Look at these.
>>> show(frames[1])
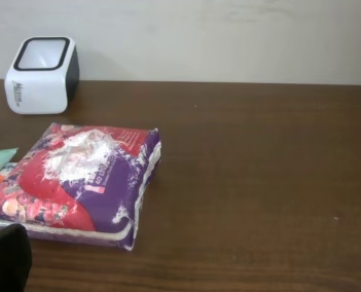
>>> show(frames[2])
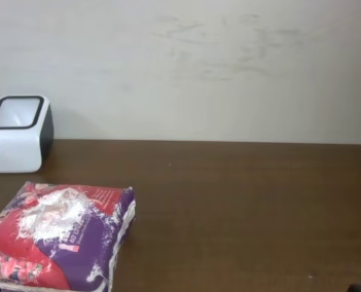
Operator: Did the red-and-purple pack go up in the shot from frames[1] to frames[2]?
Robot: no
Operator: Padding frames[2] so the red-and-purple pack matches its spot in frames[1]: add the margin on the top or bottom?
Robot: bottom
